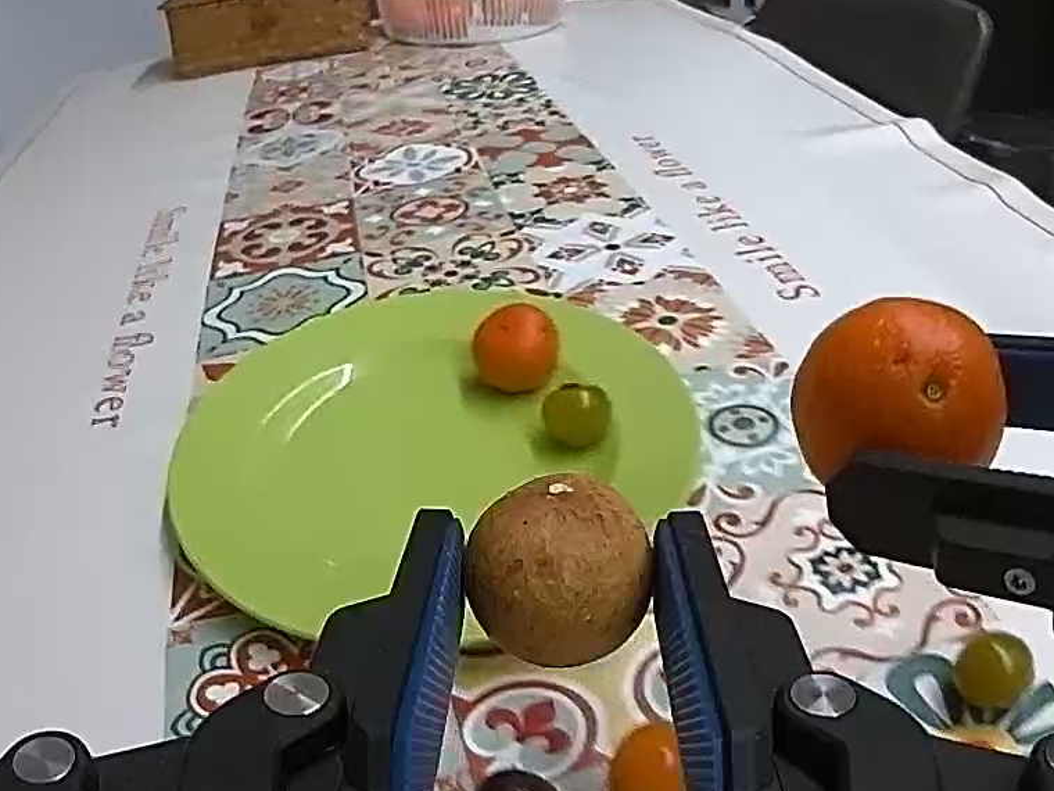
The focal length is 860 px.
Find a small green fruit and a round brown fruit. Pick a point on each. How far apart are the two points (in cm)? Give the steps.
Small green fruit: pixel (574, 412), depth ~ 34.5 cm
Round brown fruit: pixel (559, 571), depth ~ 11.2 cm
Difference in the image plane ~ 0.8 cm
Depth difference = 34.5 - 11.2 = 23.3 cm
Straight-line distance = sqrt(difference in the image plane**2 + depth difference**2) = sqrt(0.8**2 + 23.3**2) = 23.3 cm
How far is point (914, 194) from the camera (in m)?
0.582
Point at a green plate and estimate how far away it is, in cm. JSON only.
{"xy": [318, 472], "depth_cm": 34.6}
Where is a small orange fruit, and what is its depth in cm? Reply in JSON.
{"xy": [513, 344], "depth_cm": 37.3}
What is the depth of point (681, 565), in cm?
11.0
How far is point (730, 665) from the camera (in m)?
0.087
